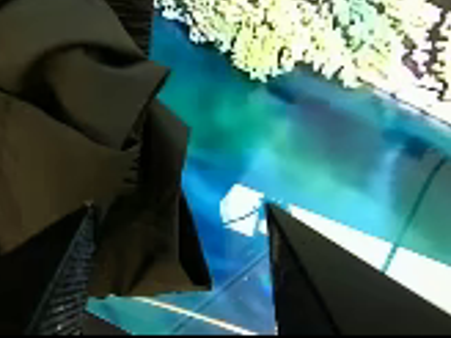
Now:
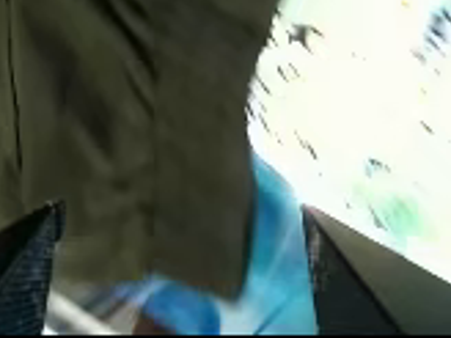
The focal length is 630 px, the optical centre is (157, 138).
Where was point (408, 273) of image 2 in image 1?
on the gripper
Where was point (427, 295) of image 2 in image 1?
on the gripper
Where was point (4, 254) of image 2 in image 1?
on the gripper
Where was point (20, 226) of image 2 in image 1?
on the gripper
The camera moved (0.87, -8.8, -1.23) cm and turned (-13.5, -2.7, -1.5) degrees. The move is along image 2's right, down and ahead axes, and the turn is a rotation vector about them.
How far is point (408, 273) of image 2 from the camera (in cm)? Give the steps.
Same point in image 1: it moves with the camera, so can't triangulate
Estimated depth ≈ 12.2 cm
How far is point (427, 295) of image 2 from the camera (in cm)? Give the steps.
Same point in image 1: it moves with the camera, so can't triangulate
Estimated depth ≈ 11.3 cm
